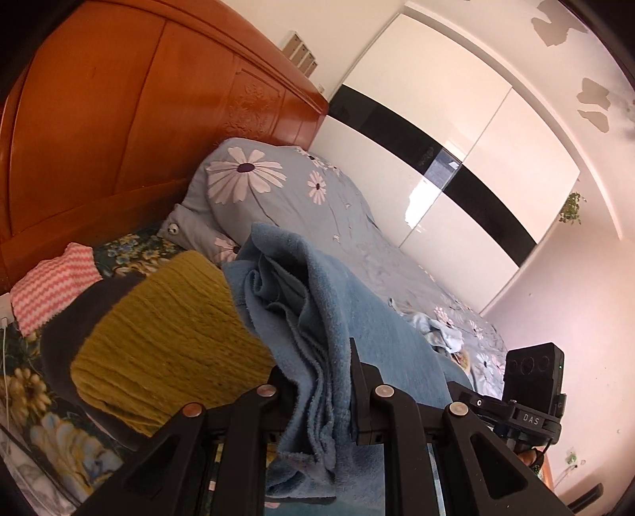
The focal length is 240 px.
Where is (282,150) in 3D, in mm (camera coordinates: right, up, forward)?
(-124, 419, 704)

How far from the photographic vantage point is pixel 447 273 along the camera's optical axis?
1843mm

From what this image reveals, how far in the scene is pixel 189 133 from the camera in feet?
1.46

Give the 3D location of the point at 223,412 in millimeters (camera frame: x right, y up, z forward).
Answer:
(-35, -47, 73)

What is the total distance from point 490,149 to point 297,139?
4.754 ft

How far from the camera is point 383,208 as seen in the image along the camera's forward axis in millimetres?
1722

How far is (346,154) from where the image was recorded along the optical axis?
1600 millimetres

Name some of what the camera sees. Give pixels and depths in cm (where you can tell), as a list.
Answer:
- dark garment (72, 330)
- wooden headboard (119, 119)
- white wardrobe (457, 139): 136.1 cm
- blue fleece garment (318, 318): 10.0 cm
- mustard knit (167, 337)

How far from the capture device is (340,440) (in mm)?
75

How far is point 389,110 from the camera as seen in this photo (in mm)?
1388

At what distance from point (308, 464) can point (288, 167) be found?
72.5 centimetres

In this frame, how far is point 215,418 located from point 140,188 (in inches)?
22.10

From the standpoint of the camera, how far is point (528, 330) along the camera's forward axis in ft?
7.39

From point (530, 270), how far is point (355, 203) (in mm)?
3142

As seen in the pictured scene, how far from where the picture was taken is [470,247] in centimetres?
169.9

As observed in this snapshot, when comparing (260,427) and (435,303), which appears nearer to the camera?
(260,427)

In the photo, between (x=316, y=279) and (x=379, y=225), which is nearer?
(x=316, y=279)

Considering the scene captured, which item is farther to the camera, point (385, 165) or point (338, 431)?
point (385, 165)
